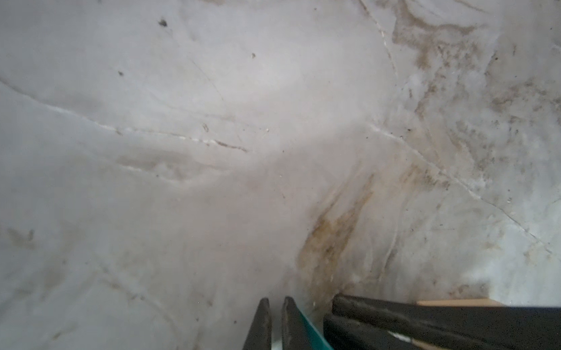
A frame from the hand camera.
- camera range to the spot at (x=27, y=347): 6.9 centimetres
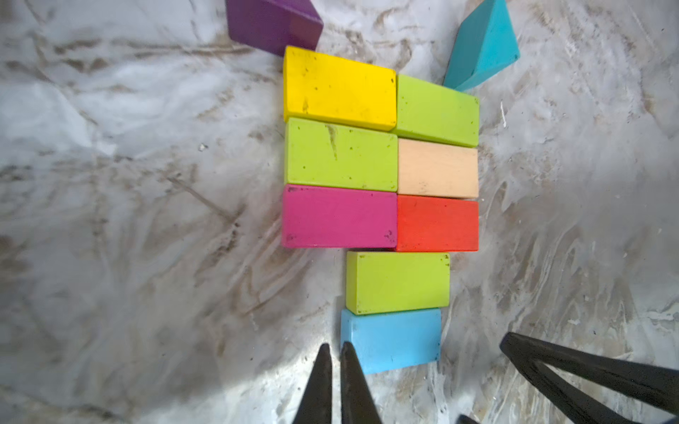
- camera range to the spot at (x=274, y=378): 12.1 centimetres
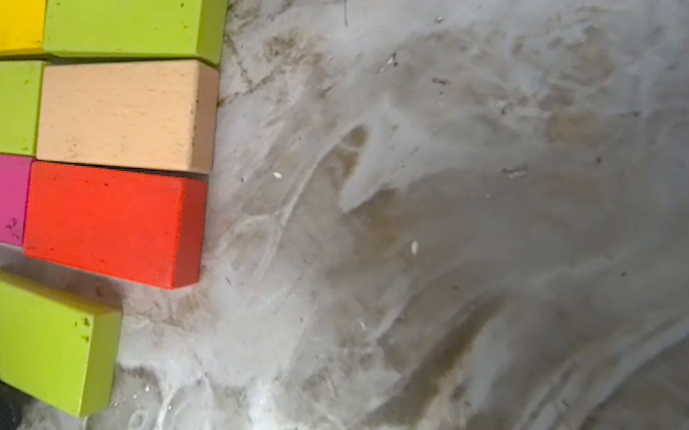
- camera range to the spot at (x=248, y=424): 15.8 centimetres
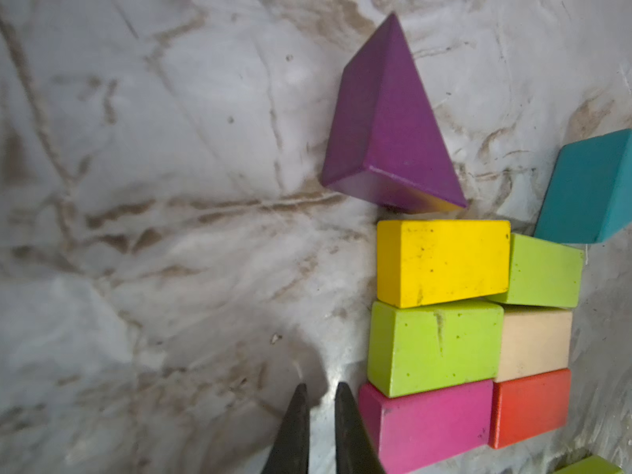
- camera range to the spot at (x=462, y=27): 12.0 centimetres
